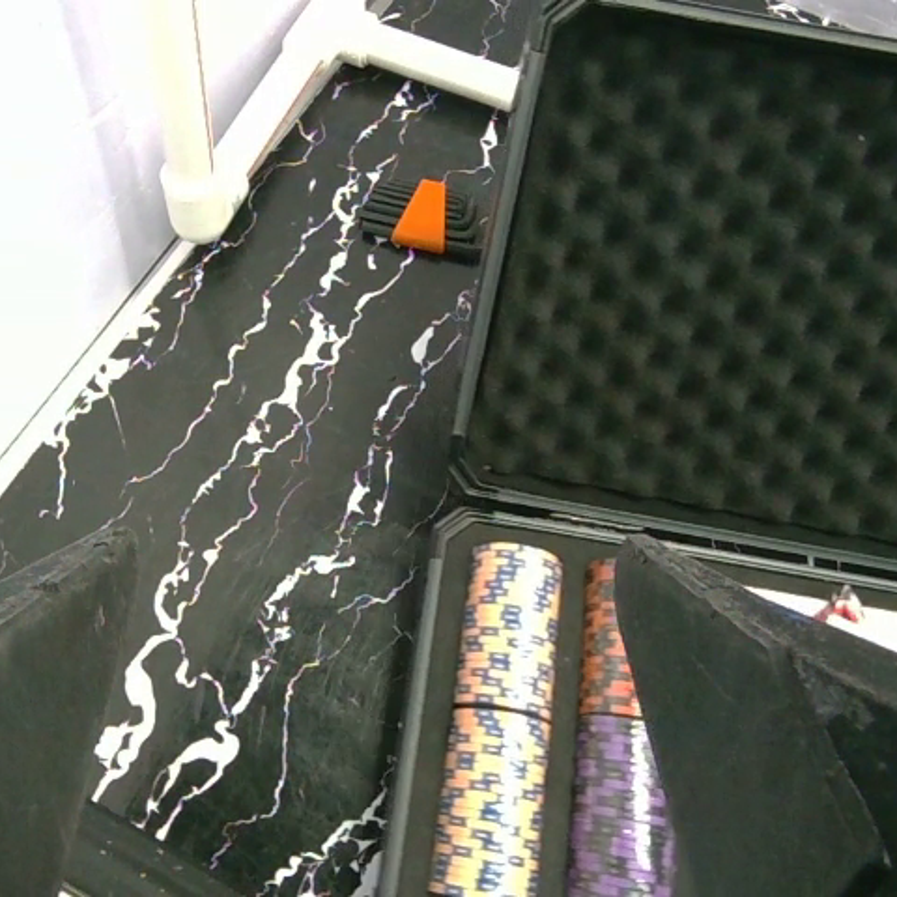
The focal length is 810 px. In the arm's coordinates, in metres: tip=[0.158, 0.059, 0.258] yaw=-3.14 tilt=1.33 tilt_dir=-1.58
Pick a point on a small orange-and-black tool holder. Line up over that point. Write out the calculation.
Small orange-and-black tool holder: pixel (419, 213)
Going straight down, the gripper lands at: (338, 731)
Error right in the picture ≈ 0.039 m
Error up in the picture ≈ 0.297 m
Picture right, in the arm's axes = (cos(yaw), sin(yaw)) = (cos(-3.14), sin(-3.14)) = (-1.000, -0.002)
Picture up, in the arm's axes = (-sin(yaw), cos(yaw)) = (0.002, -1.000)
Move = error right * picture right + error up * picture up = 0.039 * (-1.000, -0.002) + 0.297 * (0.002, -1.000) = (-0.038, -0.297) m
Goal = tip + move = (0.158, 0.059) + (-0.038, -0.297) = (0.120, -0.238) m
Length of the move = sqrt((-0.038)^2 + (-0.297)^2) = 0.299 m
Lined up before moving (within 0.02 m)? 0.299 >= 0.02, so no
